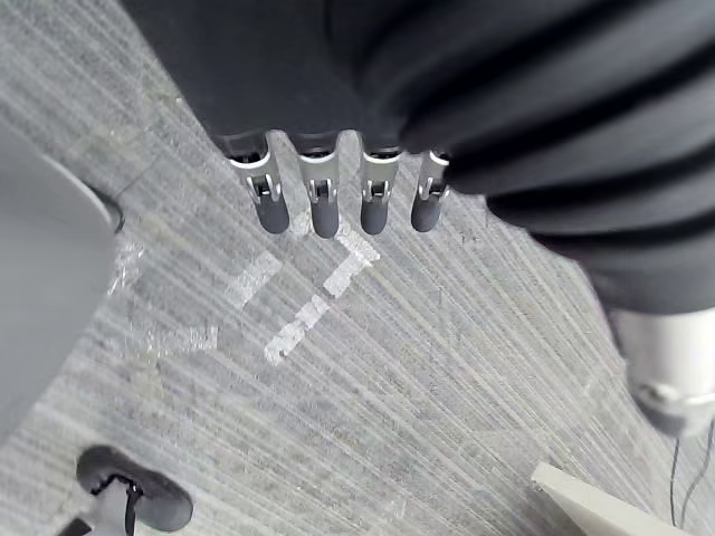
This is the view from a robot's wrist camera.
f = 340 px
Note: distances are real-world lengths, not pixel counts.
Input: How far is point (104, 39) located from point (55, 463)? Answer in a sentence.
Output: The distance separating point (104, 39) and point (55, 463) is roughly 61.1 centimeters.
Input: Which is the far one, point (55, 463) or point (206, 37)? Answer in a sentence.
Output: Of the two, point (55, 463) and point (206, 37), the farther is point (55, 463).
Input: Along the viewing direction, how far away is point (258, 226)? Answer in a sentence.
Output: The z-distance from the camera to point (258, 226) is 58.3 centimeters.
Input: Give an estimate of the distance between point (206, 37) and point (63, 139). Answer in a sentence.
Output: The distance from point (206, 37) to point (63, 139) is 58.0 centimeters.
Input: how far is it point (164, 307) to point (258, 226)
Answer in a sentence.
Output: Point (164, 307) and point (258, 226) are 19.4 centimeters apart.
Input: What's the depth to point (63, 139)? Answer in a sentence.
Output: The distance between the camera and point (63, 139) comes out to 46.9 centimeters.
